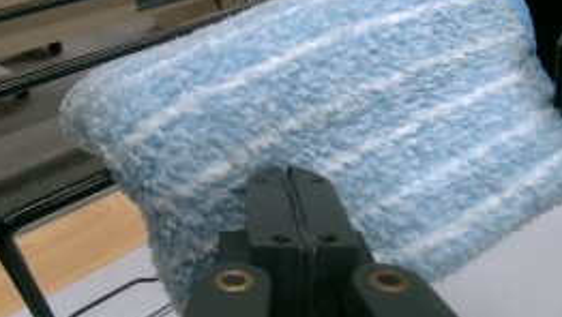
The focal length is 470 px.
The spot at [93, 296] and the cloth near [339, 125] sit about 32 centimetres from each other.
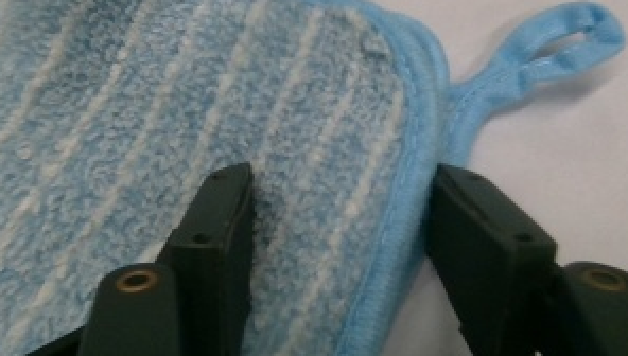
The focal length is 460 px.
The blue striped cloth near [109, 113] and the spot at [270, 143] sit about 4 centimetres from each other.
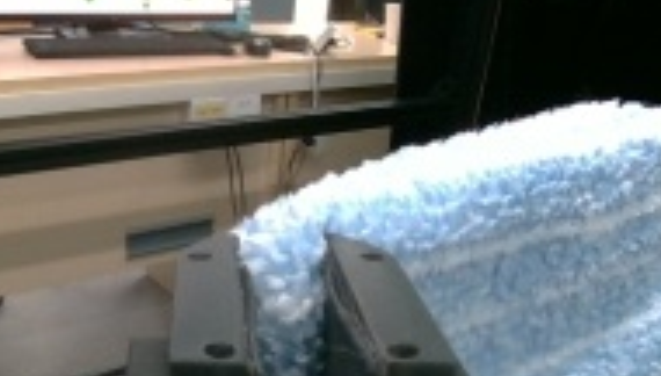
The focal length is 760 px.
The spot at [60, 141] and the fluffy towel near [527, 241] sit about 96 centimetres from each other.
